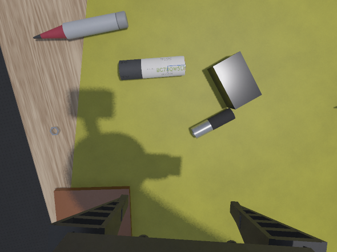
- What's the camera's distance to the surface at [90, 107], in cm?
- The distance between the lens and the surface at [90, 107] is 25.8 cm.
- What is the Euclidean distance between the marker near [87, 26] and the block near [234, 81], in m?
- Measured point to point, the marker near [87, 26] and the block near [234, 81] are 0.162 m apart.
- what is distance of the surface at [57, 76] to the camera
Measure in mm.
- In camera coordinates, the surface at [57, 76] has a depth of 253 mm.
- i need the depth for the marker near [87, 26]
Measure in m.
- The camera sees the marker near [87, 26] at a depth of 0.229 m.
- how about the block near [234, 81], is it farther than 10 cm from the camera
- yep
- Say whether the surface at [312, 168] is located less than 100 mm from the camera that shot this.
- nope
